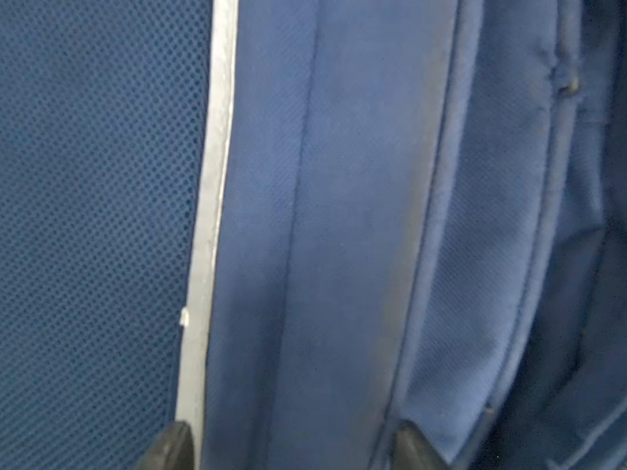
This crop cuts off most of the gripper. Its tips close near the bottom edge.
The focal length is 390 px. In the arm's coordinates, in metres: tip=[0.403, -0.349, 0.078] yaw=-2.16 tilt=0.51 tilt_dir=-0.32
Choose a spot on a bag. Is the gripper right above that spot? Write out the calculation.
Bag: pixel (291, 172)
Spot straight below the gripper: (283, 451)
Error right in the picture ≈ 0.002 m
Error up in the picture ≈ 0.063 m
Picture right, in the arm's axes = (cos(yaw), sin(yaw)) = (cos(-2.16), sin(-2.16)) = (-0.556, -0.831)
Picture up, in the arm's axes = (-sin(yaw), cos(yaw)) = (0.831, -0.556)
Move = error right · picture right + error up · picture up = 0.002 · (-0.556, -0.831) + 0.063 · (0.831, -0.556) = (0.051, -0.037) m
Goal = tip + move = (0.403, -0.349) + (0.051, -0.037) = (0.454, -0.386) m
Distance to move = √(0.051² + (-0.037)²) = 0.063 m
Lined up (within 0.02 m)? 0.063 ≥ 0.02, so no
